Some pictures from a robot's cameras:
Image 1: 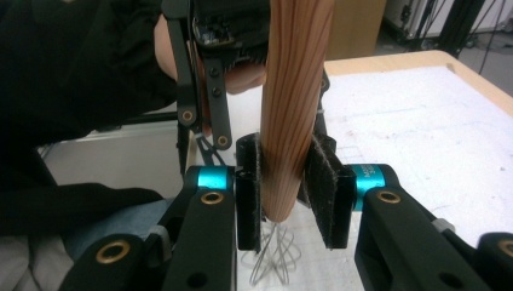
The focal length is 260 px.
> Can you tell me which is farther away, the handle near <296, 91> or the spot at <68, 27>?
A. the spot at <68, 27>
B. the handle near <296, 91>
A
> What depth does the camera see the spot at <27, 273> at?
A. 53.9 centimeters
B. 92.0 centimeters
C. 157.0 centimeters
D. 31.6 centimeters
D
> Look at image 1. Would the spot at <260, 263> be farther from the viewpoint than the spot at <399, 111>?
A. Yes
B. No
B
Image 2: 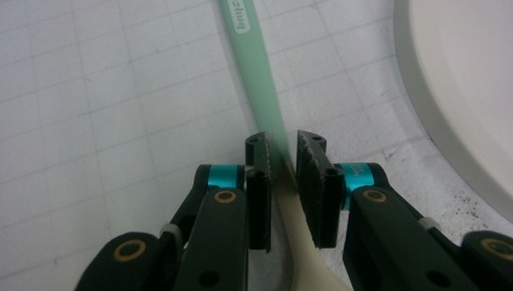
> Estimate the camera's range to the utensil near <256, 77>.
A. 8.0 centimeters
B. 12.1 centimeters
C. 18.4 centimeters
B
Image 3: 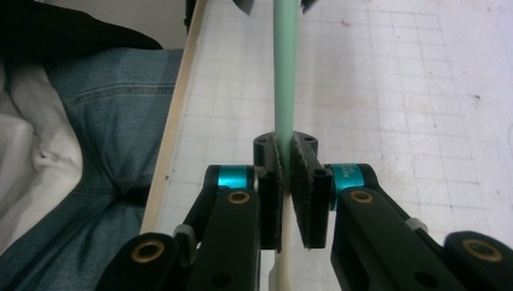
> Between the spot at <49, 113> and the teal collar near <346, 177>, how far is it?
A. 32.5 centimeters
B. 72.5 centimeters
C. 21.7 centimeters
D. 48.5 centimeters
A
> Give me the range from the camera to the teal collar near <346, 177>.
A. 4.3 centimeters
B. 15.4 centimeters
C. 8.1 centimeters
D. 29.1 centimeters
C
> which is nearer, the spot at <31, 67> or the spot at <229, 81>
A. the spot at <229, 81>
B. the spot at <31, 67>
A
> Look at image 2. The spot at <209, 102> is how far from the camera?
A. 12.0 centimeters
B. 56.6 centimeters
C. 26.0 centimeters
A
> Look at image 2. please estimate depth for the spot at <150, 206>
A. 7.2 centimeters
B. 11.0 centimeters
B
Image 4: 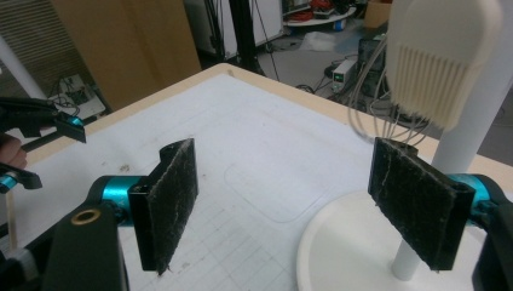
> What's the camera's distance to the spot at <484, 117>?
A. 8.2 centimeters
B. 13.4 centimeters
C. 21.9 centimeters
B
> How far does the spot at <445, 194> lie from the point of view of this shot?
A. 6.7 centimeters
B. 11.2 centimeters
A
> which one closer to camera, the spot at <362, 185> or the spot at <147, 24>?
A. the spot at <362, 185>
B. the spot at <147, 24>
A
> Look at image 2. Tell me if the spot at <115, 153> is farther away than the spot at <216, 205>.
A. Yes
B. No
A
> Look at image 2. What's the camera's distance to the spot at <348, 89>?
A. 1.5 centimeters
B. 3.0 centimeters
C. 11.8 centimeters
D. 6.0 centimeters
C
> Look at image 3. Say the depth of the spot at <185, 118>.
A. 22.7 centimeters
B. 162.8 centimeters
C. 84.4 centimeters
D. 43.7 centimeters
A
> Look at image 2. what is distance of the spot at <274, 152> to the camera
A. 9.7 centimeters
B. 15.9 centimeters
A
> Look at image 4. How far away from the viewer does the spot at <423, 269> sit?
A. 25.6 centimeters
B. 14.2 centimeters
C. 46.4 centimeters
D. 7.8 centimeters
A
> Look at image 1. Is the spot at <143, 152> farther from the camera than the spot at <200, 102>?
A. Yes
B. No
A
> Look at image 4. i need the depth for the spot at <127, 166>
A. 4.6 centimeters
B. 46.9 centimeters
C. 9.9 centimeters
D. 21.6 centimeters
B
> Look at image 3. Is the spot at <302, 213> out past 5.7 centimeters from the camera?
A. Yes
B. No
A
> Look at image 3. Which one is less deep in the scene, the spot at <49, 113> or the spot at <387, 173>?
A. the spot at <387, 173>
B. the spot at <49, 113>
A
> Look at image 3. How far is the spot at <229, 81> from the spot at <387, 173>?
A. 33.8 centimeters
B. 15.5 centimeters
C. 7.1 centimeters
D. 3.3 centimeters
B
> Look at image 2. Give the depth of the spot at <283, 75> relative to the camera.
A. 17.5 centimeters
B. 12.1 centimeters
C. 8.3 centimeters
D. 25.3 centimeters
B
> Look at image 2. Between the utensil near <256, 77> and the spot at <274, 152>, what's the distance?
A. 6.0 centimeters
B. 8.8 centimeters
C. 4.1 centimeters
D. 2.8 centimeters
C
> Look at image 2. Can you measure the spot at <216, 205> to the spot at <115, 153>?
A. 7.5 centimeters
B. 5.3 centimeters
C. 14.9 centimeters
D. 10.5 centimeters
A
